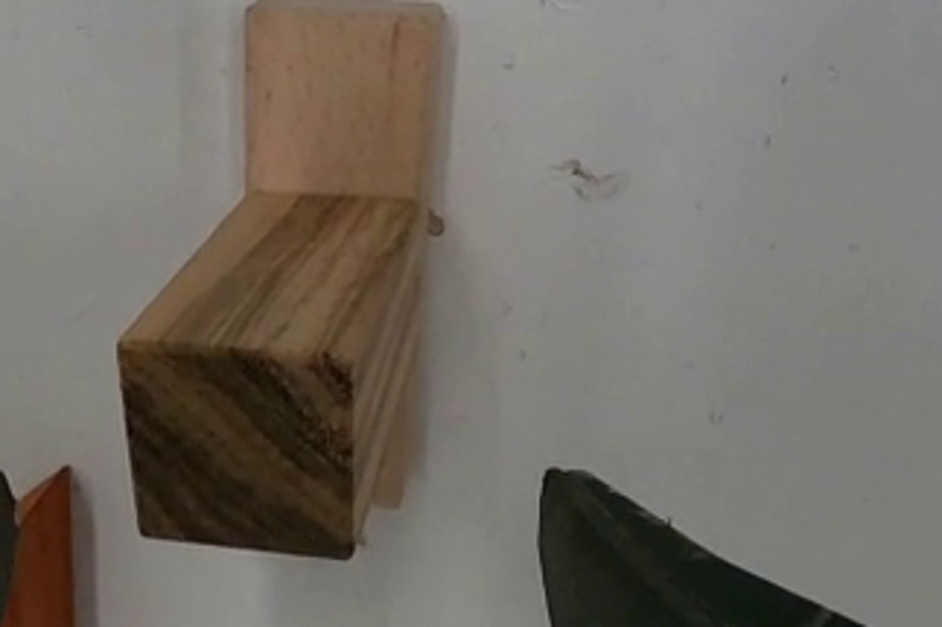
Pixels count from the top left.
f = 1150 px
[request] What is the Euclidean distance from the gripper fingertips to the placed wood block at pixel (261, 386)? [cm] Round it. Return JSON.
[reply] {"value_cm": 2}
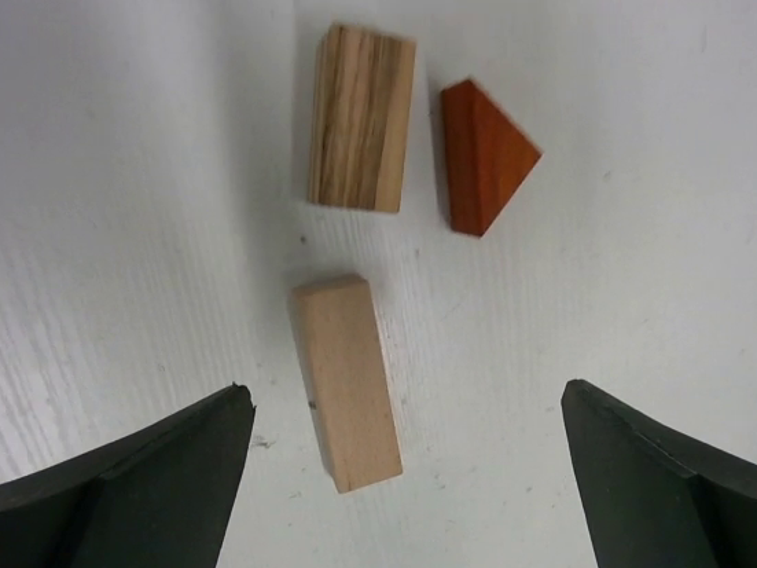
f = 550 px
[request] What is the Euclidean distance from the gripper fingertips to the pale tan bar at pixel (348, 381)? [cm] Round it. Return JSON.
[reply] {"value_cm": 8}
